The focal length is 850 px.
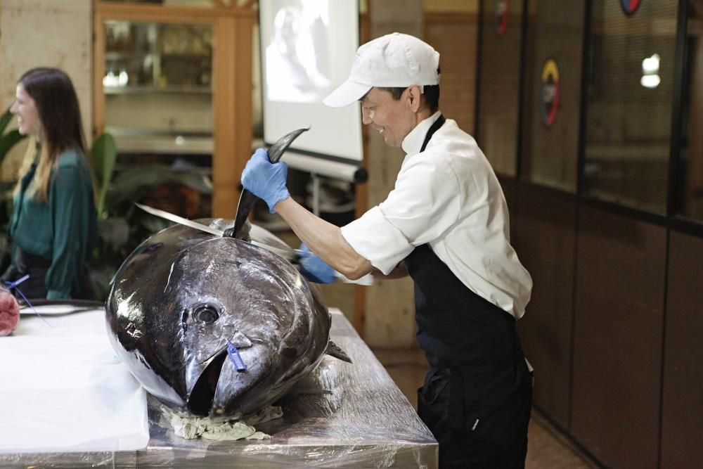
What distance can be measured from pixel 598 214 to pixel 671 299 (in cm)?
68

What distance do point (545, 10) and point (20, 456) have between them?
3.54 metres

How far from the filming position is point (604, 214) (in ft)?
12.1

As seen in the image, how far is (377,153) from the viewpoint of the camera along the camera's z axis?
18.3 ft

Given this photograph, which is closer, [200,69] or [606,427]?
[606,427]

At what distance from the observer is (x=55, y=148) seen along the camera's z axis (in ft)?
10.4

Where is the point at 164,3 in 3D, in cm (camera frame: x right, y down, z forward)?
(-116, -143, 529)

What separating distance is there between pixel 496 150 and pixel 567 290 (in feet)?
4.60

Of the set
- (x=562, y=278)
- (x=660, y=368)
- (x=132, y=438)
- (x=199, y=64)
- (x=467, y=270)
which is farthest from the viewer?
(x=199, y=64)

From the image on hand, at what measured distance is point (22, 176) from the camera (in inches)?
127

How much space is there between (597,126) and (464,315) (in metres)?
2.11

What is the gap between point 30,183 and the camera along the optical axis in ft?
10.4

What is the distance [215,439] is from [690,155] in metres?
2.19

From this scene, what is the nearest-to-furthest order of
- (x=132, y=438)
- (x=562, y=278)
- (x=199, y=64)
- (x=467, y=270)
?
(x=132, y=438)
(x=467, y=270)
(x=562, y=278)
(x=199, y=64)

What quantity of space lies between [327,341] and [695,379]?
1.72 metres

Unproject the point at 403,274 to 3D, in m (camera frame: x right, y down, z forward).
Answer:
(0.14, 0.11, 2.29)

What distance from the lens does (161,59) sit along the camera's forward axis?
539 centimetres

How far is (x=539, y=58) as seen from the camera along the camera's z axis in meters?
4.44

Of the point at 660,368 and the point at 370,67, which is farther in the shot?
the point at 660,368

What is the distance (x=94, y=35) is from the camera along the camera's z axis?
5230mm

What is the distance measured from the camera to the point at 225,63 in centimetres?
543

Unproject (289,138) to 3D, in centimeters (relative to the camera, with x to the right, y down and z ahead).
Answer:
(-14, -22, 200)

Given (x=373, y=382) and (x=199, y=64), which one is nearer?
(x=373, y=382)
